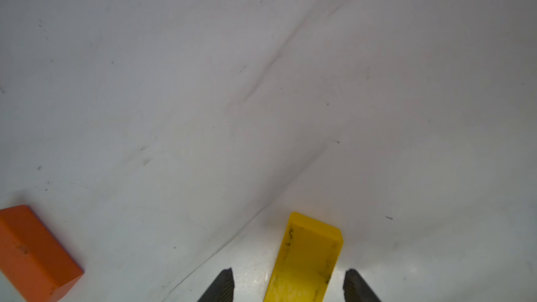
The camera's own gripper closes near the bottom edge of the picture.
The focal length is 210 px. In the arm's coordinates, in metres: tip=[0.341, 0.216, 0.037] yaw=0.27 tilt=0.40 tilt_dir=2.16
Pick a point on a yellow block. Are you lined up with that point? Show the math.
Yellow block: pixel (309, 252)
Spot straight below the gripper: (291, 269)
Gap right in the picture ≈ 0.010 m
Gap up in the picture ≈ 0.010 m
Picture right, in the arm's axes = (cos(yaw), sin(yaw)) = (cos(0.27), sin(0.27)) = (0.964, 0.267)
Picture up, in the arm's axes = (-sin(yaw), cos(yaw)) = (-0.267, 0.964)
Move = gap right · picture right + gap up · picture up = 0.010 · (0.964, 0.267) + 0.010 · (-0.267, 0.964) = (0.007, 0.012) m
Goal = tip + move = (0.341, 0.216) + (0.007, 0.012) = (0.348, 0.228) m
Length of the move = √(0.007² + 0.012²) = 0.014 m
Lined up (within 0.02 m)? 0.014 < 0.02, so yes
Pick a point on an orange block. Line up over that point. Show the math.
Orange block: pixel (54, 274)
Spot straight below the gripper: (291, 269)
Gap right in the picture ≈ -0.144 m
Gap up in the picture ≈ -0.013 m
Picture right, in the arm's axes = (cos(yaw), sin(yaw)) = (cos(0.27), sin(0.27)) = (0.964, 0.267)
Picture up, in the arm's axes = (-sin(yaw), cos(yaw)) = (-0.267, 0.964)
Move = gap right · picture right + gap up · picture up = -0.144 · (0.964, 0.267) + (-0.013) · (-0.267, 0.964) = (-0.135, -0.051) m
Goal = tip + move = (0.341, 0.216) + (-0.135, -0.051) = (0.206, 0.165) m
Length of the move = √((-0.135)² + (-0.051)²) = 0.144 m
Lined up already (within 0.02 m)? 0.144 ≥ 0.02, so no
